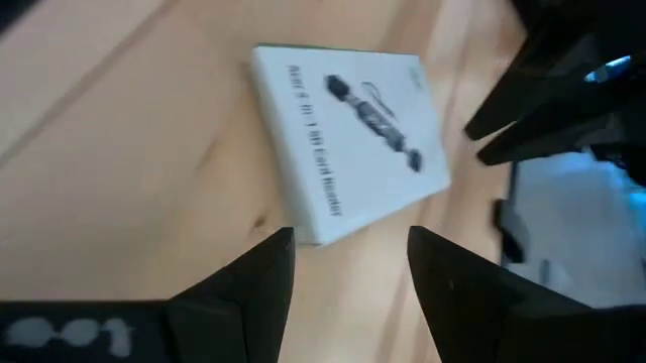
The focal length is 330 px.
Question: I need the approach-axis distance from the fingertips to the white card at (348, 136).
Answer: 0.056 meters.

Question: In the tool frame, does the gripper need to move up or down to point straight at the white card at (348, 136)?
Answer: Up.

